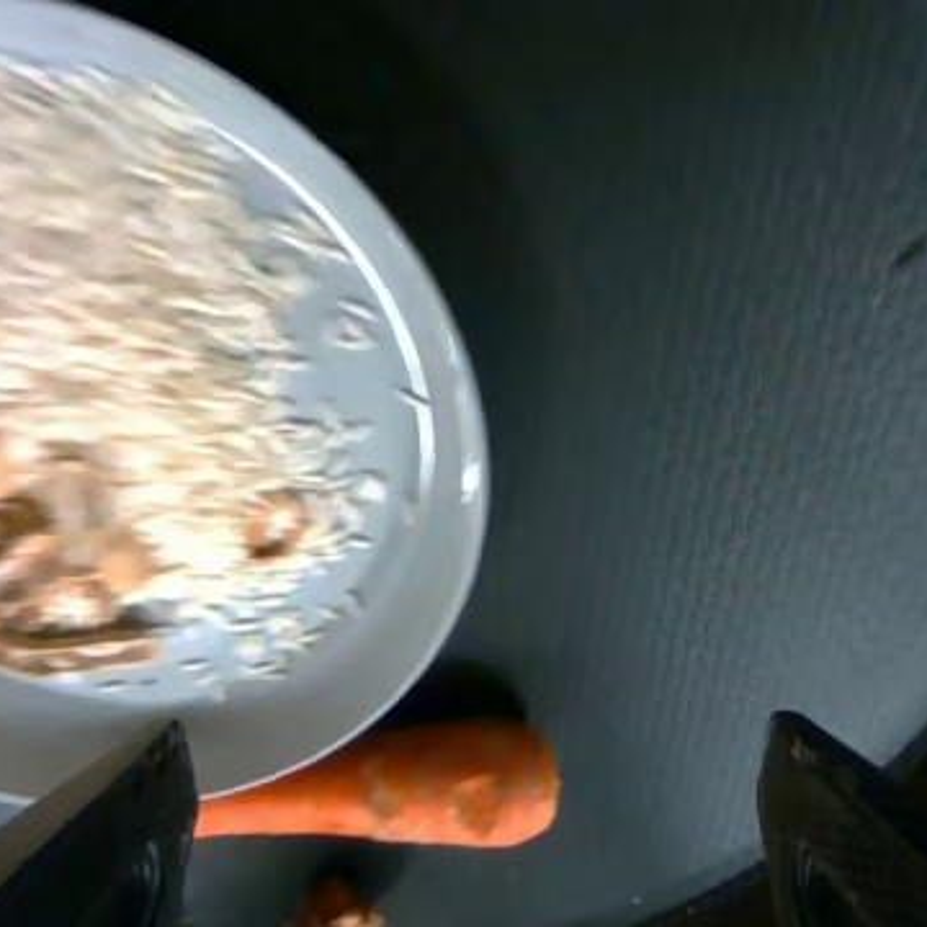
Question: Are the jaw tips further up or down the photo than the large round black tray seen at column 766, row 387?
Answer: The jaw tips are further down in the photo.

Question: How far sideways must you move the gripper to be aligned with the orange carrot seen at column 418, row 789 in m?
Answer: Roughly 0.016 m left.

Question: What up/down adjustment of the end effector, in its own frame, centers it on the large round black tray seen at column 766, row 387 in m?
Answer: 0.003 m up relative to the gripper axis.

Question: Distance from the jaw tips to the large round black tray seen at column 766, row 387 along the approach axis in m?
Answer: Looks like 0.112 m.

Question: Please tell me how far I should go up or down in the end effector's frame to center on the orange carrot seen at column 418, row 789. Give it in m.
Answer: 0.092 m down in the wrist view.

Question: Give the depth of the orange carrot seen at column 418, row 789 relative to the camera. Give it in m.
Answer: Approximately 0.208 m.

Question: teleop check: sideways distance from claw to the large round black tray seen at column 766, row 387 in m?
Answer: It comes to 0.066 m right.

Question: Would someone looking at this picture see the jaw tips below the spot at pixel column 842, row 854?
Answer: No.

